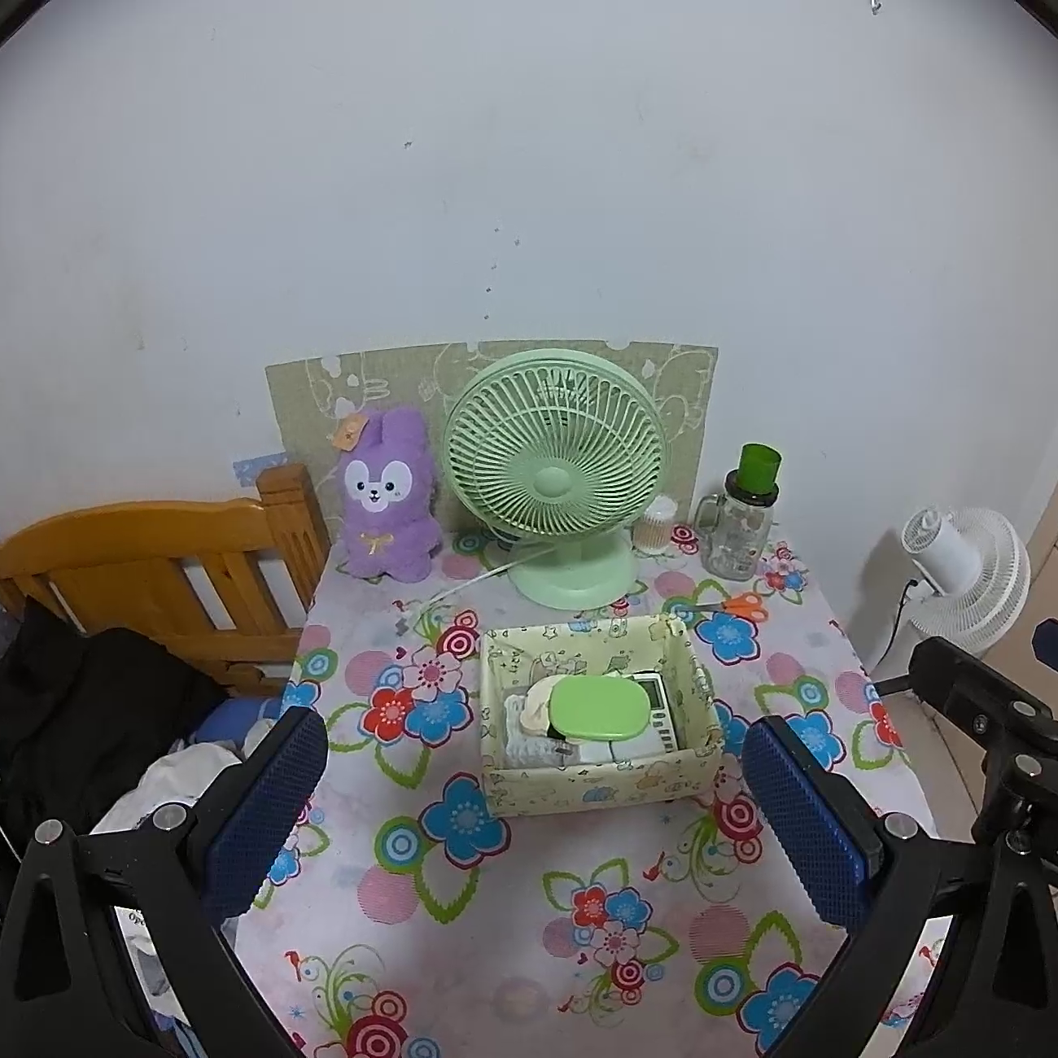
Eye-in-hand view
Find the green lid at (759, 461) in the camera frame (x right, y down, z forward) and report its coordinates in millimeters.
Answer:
(276, -130, 551)
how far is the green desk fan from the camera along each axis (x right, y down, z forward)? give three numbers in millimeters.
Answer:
(21, -110, 425)
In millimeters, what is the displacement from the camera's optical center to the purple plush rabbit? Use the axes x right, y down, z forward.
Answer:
(-175, -43, 618)
